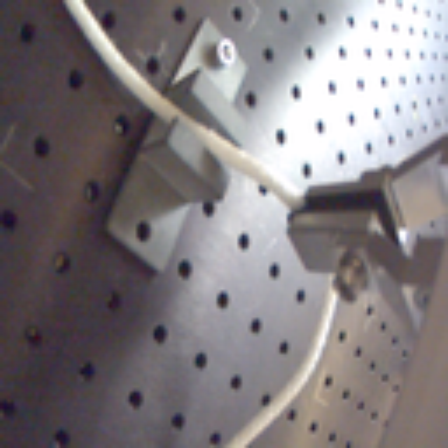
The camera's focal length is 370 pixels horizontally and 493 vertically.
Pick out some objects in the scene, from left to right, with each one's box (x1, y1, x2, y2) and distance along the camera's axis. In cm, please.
- white cable: [63, 0, 304, 210], 13.6 cm
- metal bracket: [108, 21, 245, 270], 14.4 cm
- silver screw: [217, 38, 238, 66], 16.7 cm

